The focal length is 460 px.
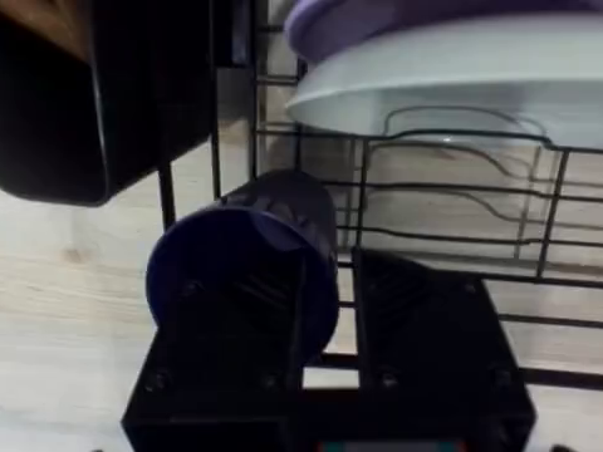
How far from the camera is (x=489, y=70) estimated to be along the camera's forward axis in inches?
3.85

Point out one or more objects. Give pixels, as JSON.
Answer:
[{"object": "dark purple cup", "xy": [245, 256]}, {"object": "white plate", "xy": [519, 88]}]

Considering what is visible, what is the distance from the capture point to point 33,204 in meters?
0.317

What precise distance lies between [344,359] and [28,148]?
0.235 metres

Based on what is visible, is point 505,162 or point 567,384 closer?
point 505,162

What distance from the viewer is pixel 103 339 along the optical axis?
351 mm

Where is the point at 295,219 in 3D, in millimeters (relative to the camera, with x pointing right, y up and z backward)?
(-2, 3, -186)

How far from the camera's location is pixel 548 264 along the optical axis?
0.286 metres

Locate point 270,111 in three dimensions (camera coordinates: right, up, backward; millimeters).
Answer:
(-18, 68, -272)

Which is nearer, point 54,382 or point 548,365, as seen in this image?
point 548,365

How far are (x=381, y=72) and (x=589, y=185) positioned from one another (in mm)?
212

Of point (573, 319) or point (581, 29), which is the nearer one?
point (581, 29)

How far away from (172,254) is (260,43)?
13.0 cm

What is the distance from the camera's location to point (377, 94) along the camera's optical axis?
212mm

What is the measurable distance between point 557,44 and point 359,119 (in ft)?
0.456

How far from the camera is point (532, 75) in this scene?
0.094 metres

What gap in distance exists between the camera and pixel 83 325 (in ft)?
1.143

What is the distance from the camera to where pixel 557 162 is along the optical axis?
0.261 m
